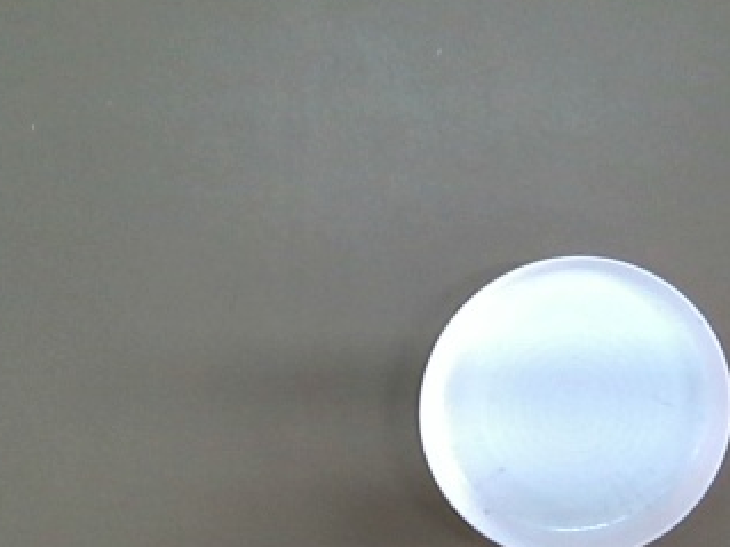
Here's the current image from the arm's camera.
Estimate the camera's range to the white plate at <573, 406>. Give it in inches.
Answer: Roughly 21in
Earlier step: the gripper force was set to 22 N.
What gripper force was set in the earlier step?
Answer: 22 N
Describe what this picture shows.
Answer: A white dish with a raised rim sits on a plain grey-brown surface, and it looks empty.
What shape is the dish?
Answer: The dish is round.
